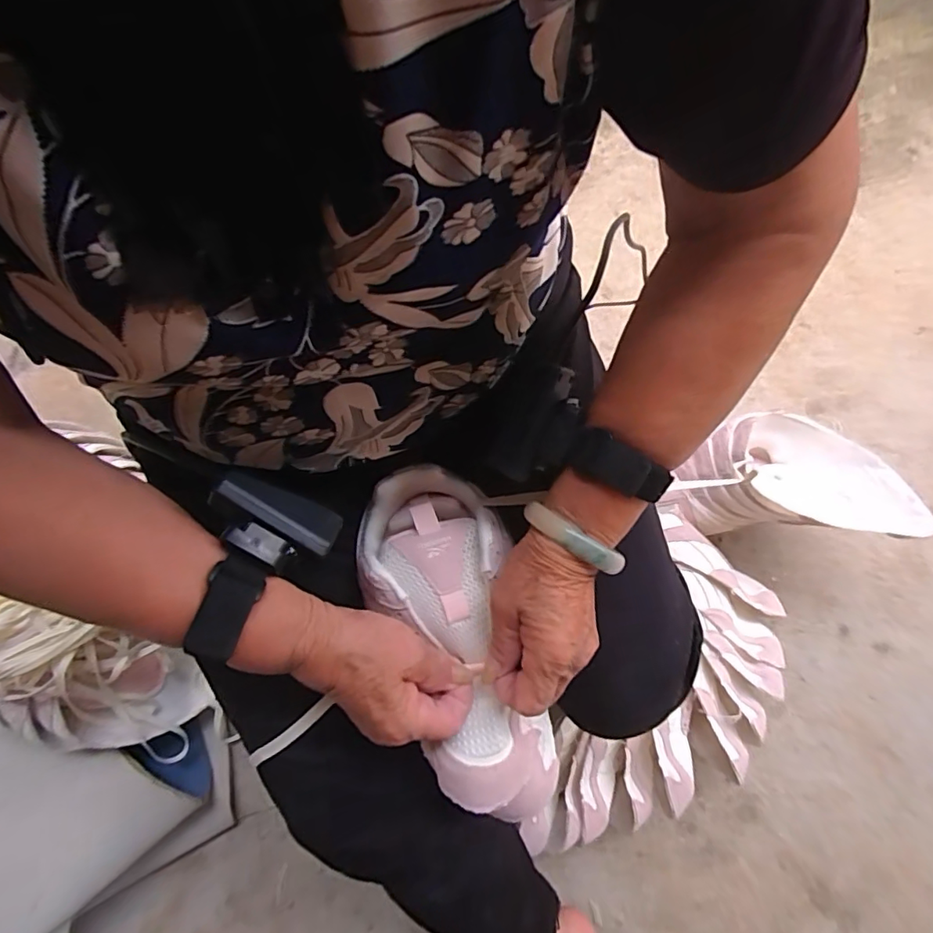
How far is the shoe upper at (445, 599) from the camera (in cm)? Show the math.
Edge pixels: (413, 467), (493, 815)
Real span ≈ 24.4 cm
Span in pixels = √((493 − 413)² + (815 − 467)²) = 357 px
Focal length ≈ 530 px
Depth = focal length × real span / span in pixels = 530 × 24.4 / 357 = 36.2 cm
